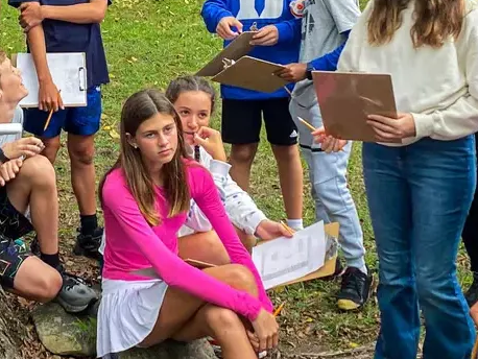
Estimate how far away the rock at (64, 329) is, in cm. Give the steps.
Opposite edges: (32, 320), (96, 320)
Physical span: about 29.2 cm
Span in the image = 96 - 32 = 64 px
Focal length: about 920 px
Depth = focal length * physical span / span in the image = 920 * 29.2 / 64 = 419.8 cm
